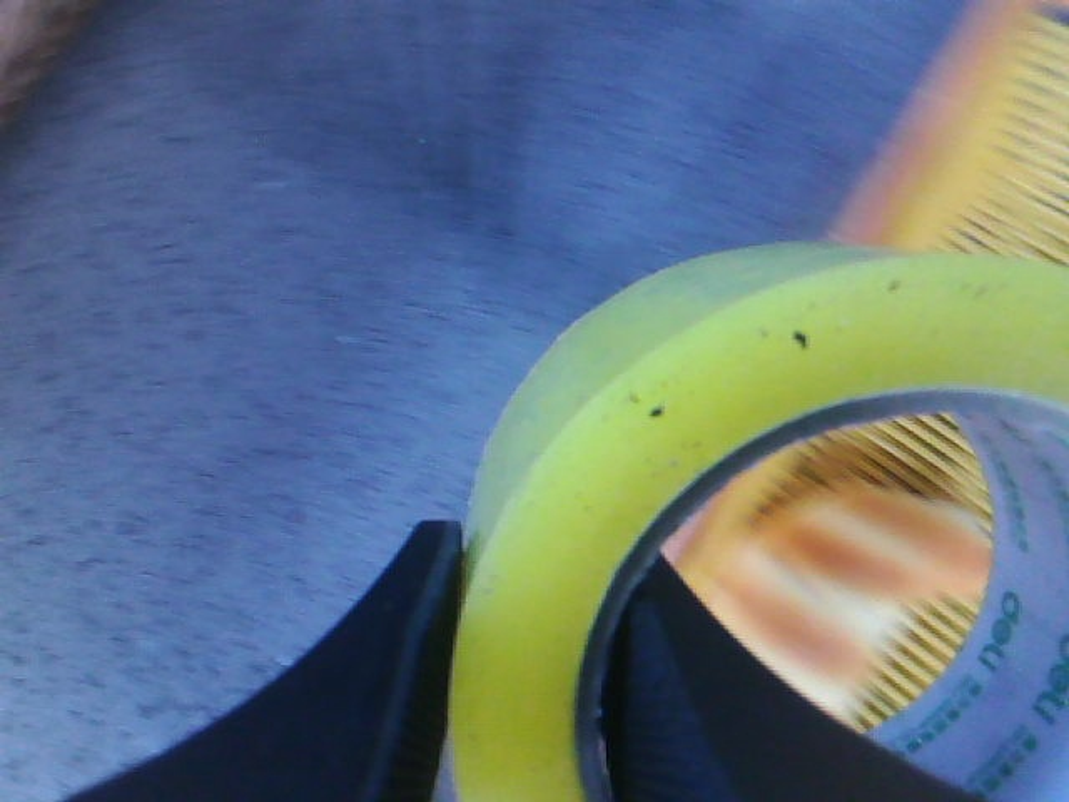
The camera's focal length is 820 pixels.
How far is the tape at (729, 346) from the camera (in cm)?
8.9
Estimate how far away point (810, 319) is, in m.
0.085
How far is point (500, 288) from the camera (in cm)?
28.7
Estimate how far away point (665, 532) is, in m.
0.092
